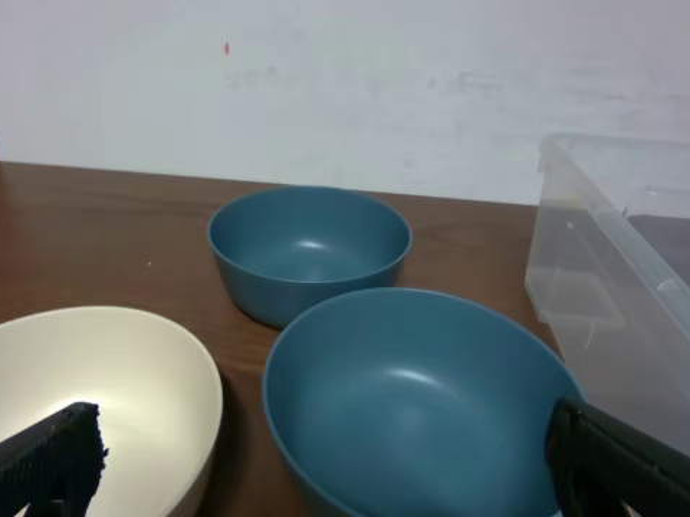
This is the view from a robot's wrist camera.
- depth to the spot at pixel column 298, row 157: 60.4 centimeters
- measured distance the spot at pixel column 378, row 483 to the spot at pixel column 687, row 273: 36.1 centimeters
- greater camera distance (the spot at pixel column 512, row 124, the spot at pixel column 687, row 273): The spot at pixel column 512, row 124
- Distance (the spot at pixel column 298, row 157, the spot at pixel column 512, row 124): 26.1 centimeters
- depth at the spot at pixel column 151, row 293: 40.0 centimeters
